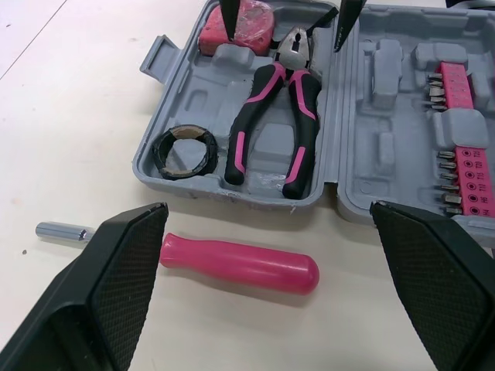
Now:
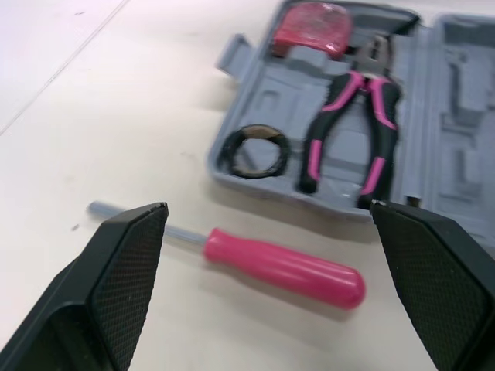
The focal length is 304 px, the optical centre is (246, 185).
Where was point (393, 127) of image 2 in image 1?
[313, 116]
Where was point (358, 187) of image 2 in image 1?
[283, 177]
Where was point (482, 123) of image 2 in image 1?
[395, 106]
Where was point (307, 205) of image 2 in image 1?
[234, 199]
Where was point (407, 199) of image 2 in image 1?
[325, 184]
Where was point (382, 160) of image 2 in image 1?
[303, 149]
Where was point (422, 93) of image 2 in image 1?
[341, 82]
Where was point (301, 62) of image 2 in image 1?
[227, 60]
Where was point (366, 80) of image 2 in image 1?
[289, 72]
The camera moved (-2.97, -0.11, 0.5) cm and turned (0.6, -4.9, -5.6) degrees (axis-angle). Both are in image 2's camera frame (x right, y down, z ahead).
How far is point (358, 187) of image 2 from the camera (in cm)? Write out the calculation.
Match in image 1: (283, 177)
Lens distortion: small
Corrected for the turn = (283, 177) rotated by (-0.6, 4.9, 5.6) degrees = (310, 185)
Shift in x = 310 - 358 = -48 px
Pixels from centre = 310 - 246 = 64 px
Depth = (focal length * move right - pixels from centre * move ahead) / shift = (304 * (-2.97) - 64 * 0.5) / (-48) = (-902.88 - 32) / (-48) = -934.88 / (-48) = 19.5 cm
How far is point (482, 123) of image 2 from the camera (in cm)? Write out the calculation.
Match in image 1: (395, 106)
Lens distortion: too large to triangulate
Depth by eye ≈ 20.4 cm
